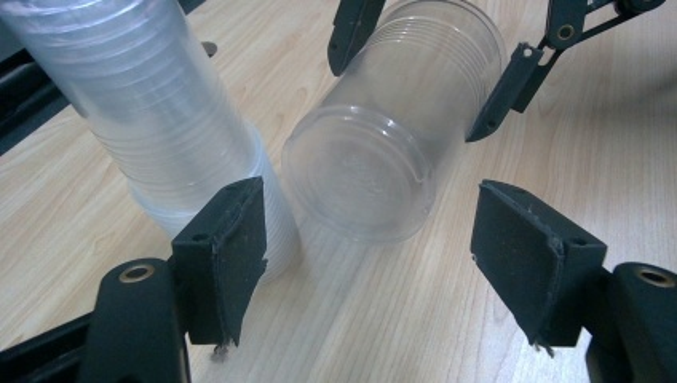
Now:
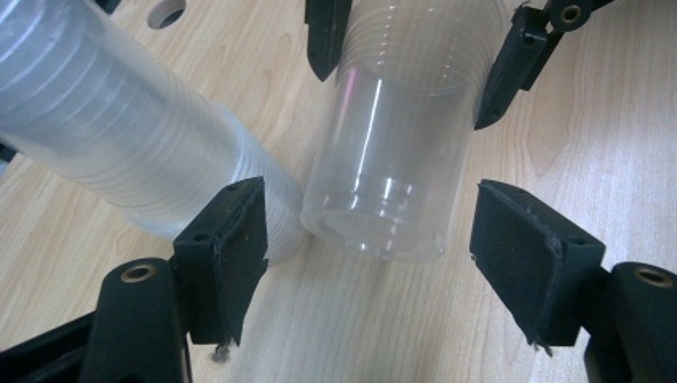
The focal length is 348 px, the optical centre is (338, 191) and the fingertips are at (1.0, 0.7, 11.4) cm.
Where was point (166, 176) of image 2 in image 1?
[186, 162]
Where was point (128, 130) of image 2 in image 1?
[171, 110]
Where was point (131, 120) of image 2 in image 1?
[177, 103]
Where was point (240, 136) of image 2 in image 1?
[258, 148]
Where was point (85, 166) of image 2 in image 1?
[122, 131]
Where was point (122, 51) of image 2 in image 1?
[188, 46]
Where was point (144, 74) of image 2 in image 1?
[200, 70]
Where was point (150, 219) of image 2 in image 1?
[158, 201]
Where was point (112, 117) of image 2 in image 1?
[163, 95]
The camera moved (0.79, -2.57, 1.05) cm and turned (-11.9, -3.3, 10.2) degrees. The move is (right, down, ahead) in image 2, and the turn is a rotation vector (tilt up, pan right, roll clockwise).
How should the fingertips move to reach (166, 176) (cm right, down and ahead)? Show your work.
In image 1: (186, 162)
Lens distortion: small
With the camera's turn undone = (186, 162) rotated by (11.9, 3.3, -10.2) degrees = (196, 115)
Shift in y = 115 − 176 = -61 px
Pixels from centre = 115 − 191 = -76 px
Depth = (focal length × move down − pixels from centre × move ahead) ÷ shift = (348 × (-2.57) − (-76) × 1.05) ÷ (-61) = (-894.36 − (-79.8)) ÷ (-61) = -814.56 ÷ (-61) = 13.4 cm
Right of the camera = (x − centre x) × depth ÷ focal length = (166 − 338) × 13.4 ÷ 348 = -6.6 cm
Down from the camera = (y − centre y) × depth ÷ focal length = (176 − 191) × 13.4 ÷ 348 = -0.6 cm
From the fingertips = (right, down, depth) − fingertips = (-6.6, -0.6, 13.4) − (1.0, 0.7, 11.4) = (-7.6, -1.3, 2.0) cm
Between the fingers? no
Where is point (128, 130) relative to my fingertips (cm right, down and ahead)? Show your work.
In image 1: (171, 110)
Lens distortion: small
With the camera's turn undone = (171, 110) rotated by (11.9, 3.3, -10.2) degrees = (167, 64)
Shift in y = 64 − 130 = -66 px
Pixels from centre = 64 − 191 = -127 px
Depth = (focal length × move down − pixels from centre × move ahead) ÷ shift = (348 × (-2.57) − (-127) × 1.05) ÷ (-66) = (-894.36 − (-133.35)) ÷ (-66) = -761.01 ÷ (-66) = 11.5 cm
Right of the camera = (x − centre x) × depth ÷ focal length = (128 − 338) × 11.5 ÷ 348 = -6.9 cm
Down from the camera = (y − centre y) × depth ÷ focal length = (130 − 191) × 11.5 ÷ 348 = -2.0 cm
From the fingertips = (right, down, depth) − fingertips = (-6.9, -2.0, 11.5) − (1.0, 0.7, 11.4) = (-7.9, -2.7, 0.1) cm
Between the fingers? no
